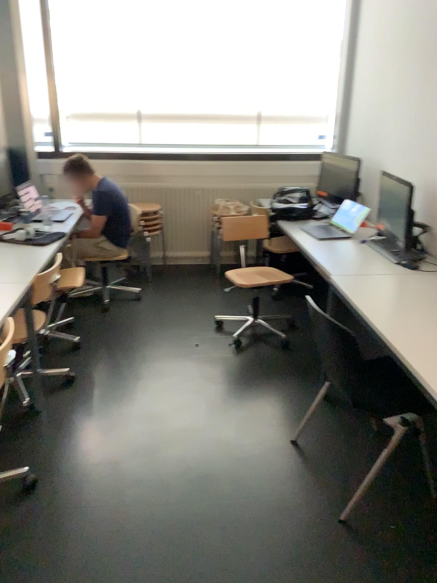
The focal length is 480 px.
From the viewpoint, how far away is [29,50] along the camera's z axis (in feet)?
13.5

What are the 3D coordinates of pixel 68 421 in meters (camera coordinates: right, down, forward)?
(-0.78, 0.71, 2.54)

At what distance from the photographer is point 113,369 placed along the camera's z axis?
3.04 metres

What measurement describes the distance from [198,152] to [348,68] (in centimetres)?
155

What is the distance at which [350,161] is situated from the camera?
4.01 metres

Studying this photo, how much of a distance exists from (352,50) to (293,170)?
1.17 m

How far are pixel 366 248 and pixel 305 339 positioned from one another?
2.63ft

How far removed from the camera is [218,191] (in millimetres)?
4785

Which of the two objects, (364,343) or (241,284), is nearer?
(364,343)

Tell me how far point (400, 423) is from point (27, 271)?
1.90 meters

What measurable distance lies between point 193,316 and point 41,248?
1.34 metres

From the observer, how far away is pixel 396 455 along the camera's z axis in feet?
7.40

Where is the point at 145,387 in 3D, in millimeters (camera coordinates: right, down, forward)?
(-424, 601, 2859)

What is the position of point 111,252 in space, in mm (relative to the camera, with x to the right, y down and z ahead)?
(-835, -254, 3816)

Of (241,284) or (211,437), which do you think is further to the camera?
(241,284)

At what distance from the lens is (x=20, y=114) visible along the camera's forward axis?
4137 millimetres

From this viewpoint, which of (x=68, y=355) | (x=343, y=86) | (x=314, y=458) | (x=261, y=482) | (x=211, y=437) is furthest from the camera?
(x=343, y=86)

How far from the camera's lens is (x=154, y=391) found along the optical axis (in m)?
2.82

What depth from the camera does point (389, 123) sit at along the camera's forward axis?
346 cm

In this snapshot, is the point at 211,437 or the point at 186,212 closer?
the point at 211,437

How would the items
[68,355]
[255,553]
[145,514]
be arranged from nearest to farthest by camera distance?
1. [255,553]
2. [145,514]
3. [68,355]

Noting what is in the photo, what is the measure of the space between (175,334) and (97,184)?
4.26 feet

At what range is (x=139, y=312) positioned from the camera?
388 centimetres
